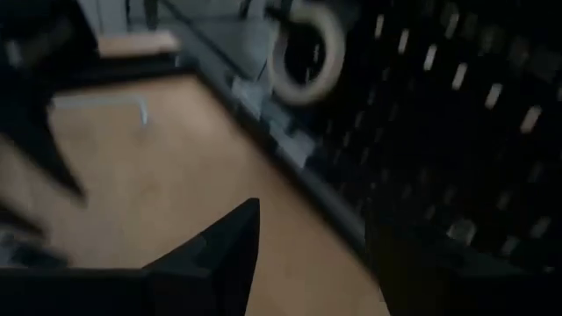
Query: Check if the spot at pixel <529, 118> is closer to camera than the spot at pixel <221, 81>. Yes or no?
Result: Yes
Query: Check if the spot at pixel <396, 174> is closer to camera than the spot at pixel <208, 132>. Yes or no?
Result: Yes
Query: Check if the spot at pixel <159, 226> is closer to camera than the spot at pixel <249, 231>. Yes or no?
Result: No
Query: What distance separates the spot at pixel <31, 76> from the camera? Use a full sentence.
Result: As far as I can tell, the spot at pixel <31, 76> is 0.154 m from the camera.
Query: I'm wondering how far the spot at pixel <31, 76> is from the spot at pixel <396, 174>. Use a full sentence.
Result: The distance from the spot at pixel <396, 174> to the spot at pixel <31, 76> is 0.325 m.
